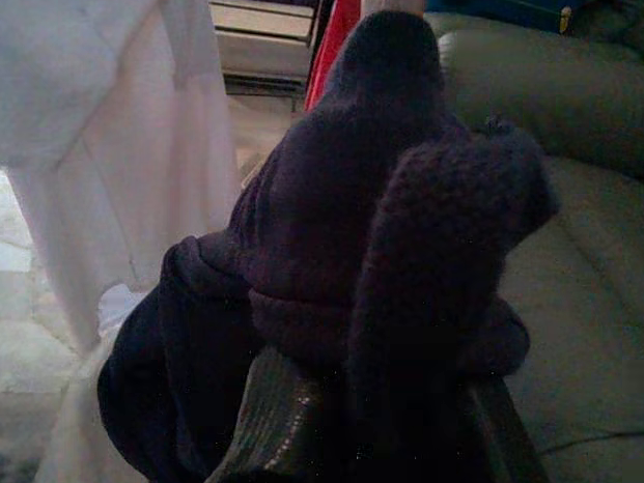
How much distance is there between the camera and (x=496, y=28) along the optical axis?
0.898m

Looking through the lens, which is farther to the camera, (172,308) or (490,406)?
(172,308)

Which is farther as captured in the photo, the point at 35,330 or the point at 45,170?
the point at 35,330

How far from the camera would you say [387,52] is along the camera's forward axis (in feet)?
0.226

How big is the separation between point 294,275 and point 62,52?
570 mm

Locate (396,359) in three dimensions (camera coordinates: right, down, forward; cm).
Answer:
(1.0, 1.6, 5.5)

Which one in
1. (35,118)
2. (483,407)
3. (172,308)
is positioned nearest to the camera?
(483,407)

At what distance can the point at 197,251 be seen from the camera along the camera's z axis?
0.329 ft

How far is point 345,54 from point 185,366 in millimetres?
79

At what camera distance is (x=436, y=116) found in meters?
0.066

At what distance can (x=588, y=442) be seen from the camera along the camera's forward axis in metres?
0.437

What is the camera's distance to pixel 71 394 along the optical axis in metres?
0.736

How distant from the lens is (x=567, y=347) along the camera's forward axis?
0.510 meters

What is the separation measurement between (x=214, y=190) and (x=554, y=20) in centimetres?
92.4

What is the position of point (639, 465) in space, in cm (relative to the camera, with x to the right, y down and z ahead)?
(31.9, 22.6, 41.5)

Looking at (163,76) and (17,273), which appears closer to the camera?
(163,76)

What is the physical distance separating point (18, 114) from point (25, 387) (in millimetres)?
507

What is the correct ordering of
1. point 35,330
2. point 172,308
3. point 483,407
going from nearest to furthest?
point 483,407, point 172,308, point 35,330

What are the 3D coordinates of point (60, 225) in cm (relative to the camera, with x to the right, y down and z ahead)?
(-38.0, -2.3, 60.2)

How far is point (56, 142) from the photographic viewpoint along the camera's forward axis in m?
0.523

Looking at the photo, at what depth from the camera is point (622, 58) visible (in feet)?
3.073

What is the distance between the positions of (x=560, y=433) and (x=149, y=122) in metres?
0.690

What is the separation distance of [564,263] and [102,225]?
725 mm
